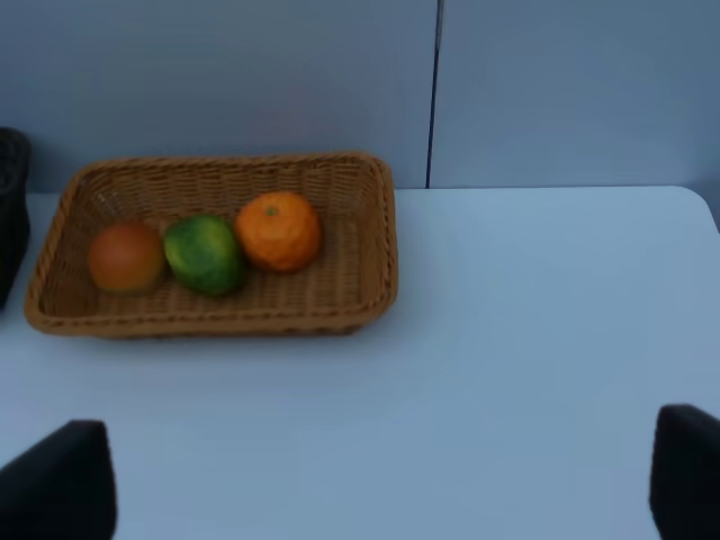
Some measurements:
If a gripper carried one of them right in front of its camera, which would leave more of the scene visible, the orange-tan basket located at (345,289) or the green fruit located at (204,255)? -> the green fruit
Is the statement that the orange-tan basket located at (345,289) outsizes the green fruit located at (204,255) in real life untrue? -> no
